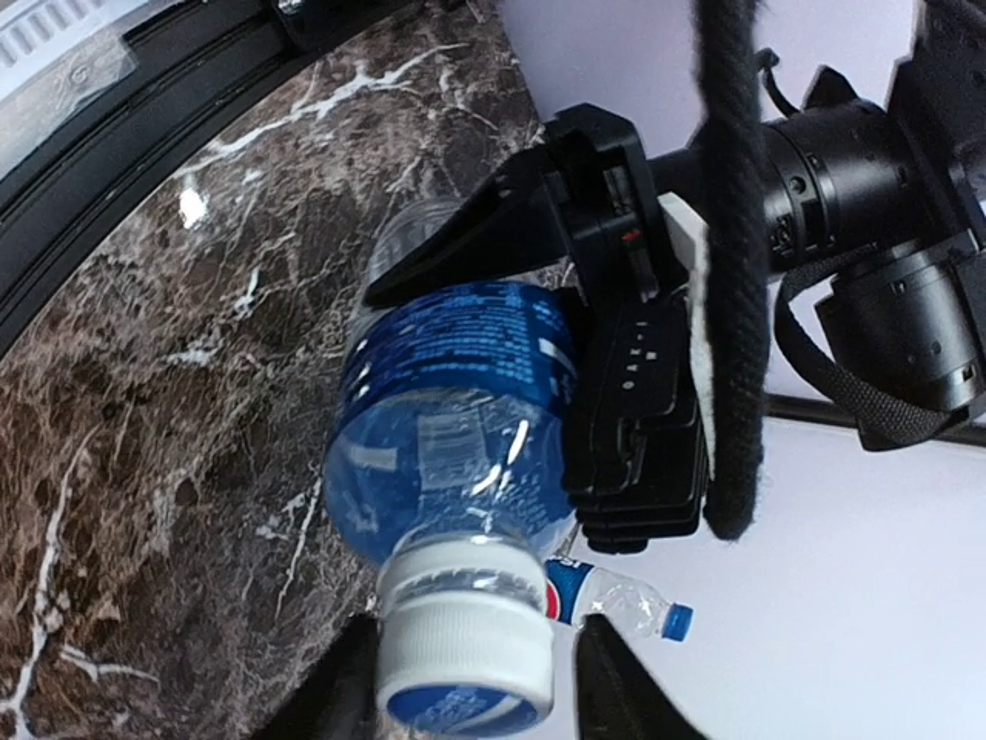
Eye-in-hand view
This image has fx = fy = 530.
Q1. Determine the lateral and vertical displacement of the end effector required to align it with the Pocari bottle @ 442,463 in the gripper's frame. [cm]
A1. 0.8 centimetres left, 2.5 centimetres up

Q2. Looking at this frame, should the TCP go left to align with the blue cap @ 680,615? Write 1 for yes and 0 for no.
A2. 0

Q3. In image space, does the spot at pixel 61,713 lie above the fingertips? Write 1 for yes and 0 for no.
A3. 0

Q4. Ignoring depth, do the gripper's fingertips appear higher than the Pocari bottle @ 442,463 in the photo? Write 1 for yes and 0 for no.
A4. 0

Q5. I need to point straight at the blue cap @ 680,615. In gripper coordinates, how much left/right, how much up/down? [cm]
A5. 15.8 centimetres right, 24.4 centimetres down

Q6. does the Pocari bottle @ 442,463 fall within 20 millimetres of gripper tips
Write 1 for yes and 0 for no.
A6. 0

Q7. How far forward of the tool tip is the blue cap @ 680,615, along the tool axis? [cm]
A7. 18.5 centimetres

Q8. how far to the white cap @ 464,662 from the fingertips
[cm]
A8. 2.6 centimetres

